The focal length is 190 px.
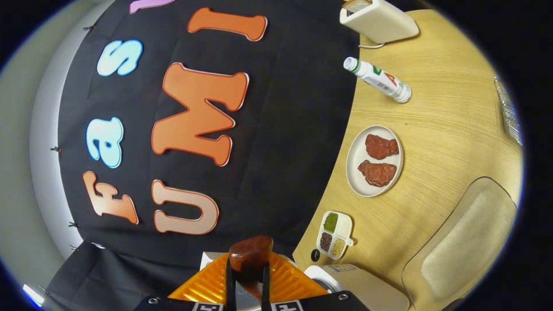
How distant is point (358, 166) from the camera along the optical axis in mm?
548

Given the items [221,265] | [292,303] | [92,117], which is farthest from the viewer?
[92,117]

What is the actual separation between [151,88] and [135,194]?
20.37 inches

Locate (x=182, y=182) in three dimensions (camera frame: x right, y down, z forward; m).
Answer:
(-0.367, 0.120, 0.662)

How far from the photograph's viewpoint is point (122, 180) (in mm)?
595

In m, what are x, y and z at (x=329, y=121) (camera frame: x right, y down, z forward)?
(0.215, -0.156, 0.717)

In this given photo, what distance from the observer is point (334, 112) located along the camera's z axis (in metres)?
0.710

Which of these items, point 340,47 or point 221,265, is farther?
point 340,47

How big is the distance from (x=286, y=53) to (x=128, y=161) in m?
0.788

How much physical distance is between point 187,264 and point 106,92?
105.7 cm

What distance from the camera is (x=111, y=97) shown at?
1.615ft

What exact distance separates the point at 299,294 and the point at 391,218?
433 millimetres

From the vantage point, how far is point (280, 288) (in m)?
0.076

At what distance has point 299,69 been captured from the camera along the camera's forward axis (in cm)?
63.4

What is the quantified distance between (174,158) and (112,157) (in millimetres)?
311

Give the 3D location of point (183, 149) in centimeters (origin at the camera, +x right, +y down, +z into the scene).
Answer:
(-33.7, -3.0, 62.1)

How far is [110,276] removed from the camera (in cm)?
46.5

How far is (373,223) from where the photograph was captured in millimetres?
437

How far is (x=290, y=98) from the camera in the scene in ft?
2.163

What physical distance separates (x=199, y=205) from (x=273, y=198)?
0.318 m

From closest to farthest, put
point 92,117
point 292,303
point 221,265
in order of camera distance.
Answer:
point 292,303 < point 221,265 < point 92,117

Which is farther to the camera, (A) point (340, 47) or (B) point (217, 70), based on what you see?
(A) point (340, 47)

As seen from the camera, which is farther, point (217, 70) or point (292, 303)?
point (217, 70)
